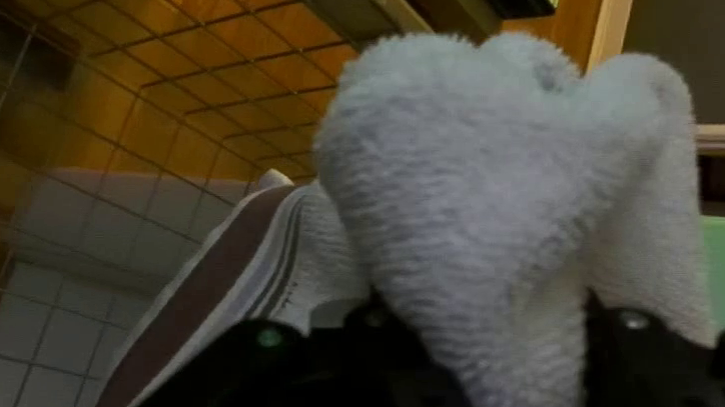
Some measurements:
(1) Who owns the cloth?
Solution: The photo can't tell us who owns it.
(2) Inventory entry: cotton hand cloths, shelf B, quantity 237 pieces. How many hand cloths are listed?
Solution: 237 pieces
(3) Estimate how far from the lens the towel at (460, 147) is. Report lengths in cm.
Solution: Looks like 11.8 cm.
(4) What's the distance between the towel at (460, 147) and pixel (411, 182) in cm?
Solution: Around 1.0 cm, point to point.
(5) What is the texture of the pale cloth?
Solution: Fluffy and looped
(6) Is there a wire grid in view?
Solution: Yes, a wire grid is visible on the left.
